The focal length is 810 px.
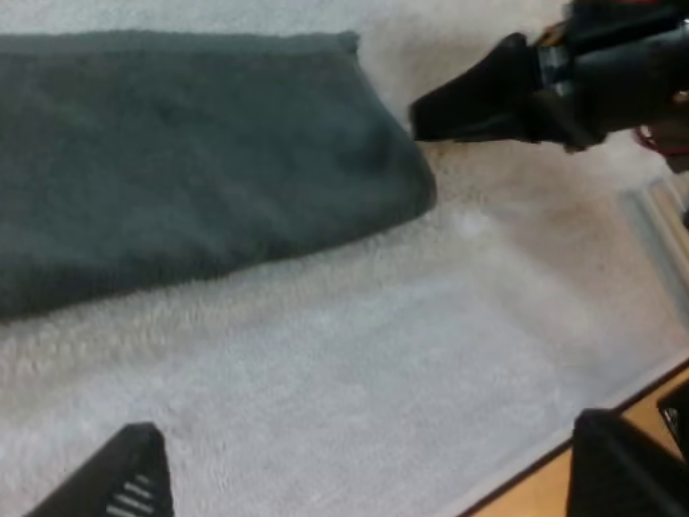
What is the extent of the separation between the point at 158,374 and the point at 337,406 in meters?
0.092

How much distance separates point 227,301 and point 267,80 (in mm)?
144

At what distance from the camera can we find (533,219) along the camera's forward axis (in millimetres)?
545

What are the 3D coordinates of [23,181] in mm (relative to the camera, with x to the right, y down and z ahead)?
(-142, -34, 358)

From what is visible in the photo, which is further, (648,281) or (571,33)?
(648,281)

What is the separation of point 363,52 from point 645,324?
26.9 cm

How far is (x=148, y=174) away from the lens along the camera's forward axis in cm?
39.3

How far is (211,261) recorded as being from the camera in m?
0.392

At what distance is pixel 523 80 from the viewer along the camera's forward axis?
404 mm

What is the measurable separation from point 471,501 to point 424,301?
4.34 inches

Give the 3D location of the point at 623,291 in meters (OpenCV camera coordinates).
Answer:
(0.194, 0.023, 0.567)

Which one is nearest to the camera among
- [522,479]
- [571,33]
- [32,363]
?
[32,363]

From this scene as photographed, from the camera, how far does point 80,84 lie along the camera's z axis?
0.395m

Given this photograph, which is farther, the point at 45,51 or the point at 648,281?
the point at 648,281

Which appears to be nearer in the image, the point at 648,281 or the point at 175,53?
the point at 175,53

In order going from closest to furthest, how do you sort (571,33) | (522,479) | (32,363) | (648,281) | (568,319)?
(32,363) < (571,33) < (522,479) < (568,319) < (648,281)

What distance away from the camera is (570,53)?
39.0cm

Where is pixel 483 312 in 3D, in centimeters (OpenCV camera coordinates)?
(8.3, 3.2, 48.2)

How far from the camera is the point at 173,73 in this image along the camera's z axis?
1.403ft

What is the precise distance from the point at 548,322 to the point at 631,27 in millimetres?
199

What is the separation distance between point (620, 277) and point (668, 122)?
191 millimetres

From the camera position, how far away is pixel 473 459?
17.00 inches

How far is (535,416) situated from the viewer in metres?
0.470
